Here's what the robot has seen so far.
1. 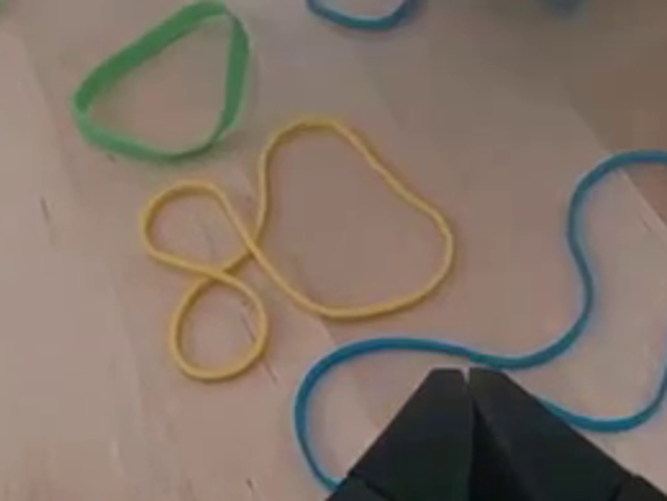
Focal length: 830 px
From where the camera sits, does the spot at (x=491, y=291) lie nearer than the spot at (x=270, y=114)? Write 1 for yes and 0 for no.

1

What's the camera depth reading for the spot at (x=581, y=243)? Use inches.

8.6 inches

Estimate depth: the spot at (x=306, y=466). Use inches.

7.8 inches

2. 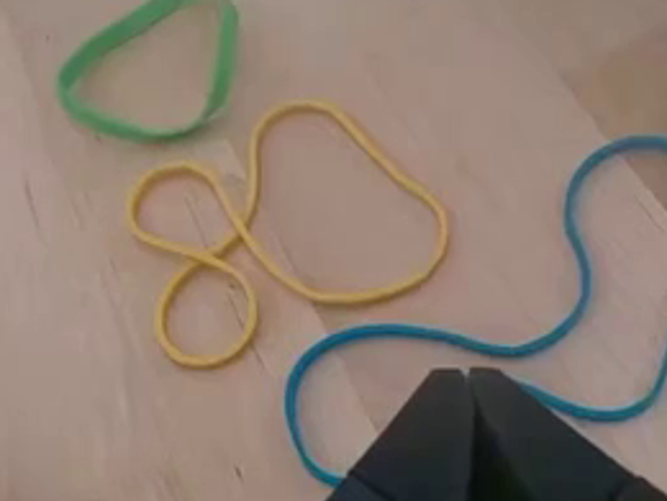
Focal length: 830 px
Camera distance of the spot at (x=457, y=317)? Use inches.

8.1 inches

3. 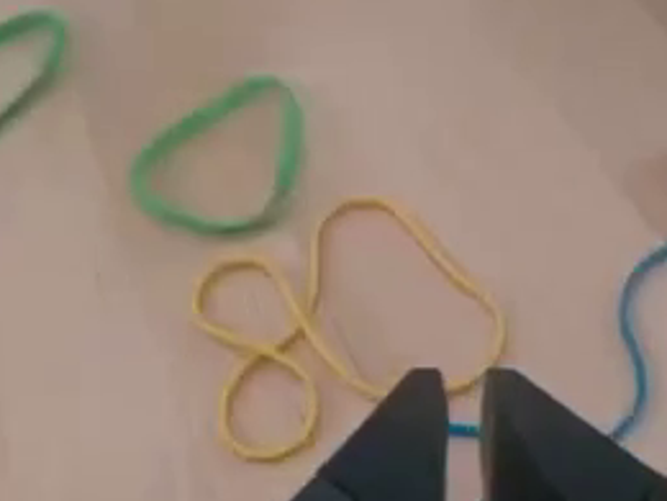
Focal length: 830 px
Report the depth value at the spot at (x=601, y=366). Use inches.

8.3 inches

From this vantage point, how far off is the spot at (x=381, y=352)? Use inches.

8.8 inches

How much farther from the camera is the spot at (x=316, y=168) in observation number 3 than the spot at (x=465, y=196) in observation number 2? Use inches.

1.6 inches

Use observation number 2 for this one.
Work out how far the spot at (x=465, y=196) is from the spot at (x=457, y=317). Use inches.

1.4 inches

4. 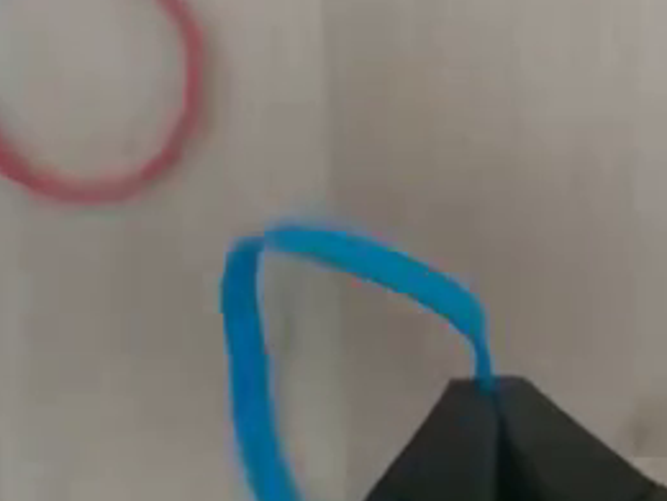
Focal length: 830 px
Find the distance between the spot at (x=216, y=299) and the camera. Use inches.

5.0 inches

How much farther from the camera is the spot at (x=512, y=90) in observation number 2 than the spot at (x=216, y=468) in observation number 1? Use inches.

1.4 inches

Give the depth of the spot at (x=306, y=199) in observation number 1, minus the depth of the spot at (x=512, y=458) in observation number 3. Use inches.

5.9 inches

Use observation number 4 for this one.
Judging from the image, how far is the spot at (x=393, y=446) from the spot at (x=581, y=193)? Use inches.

1.9 inches

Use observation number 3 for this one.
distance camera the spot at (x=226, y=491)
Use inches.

8.3 inches

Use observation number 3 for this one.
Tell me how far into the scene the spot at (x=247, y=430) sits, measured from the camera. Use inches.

8.6 inches

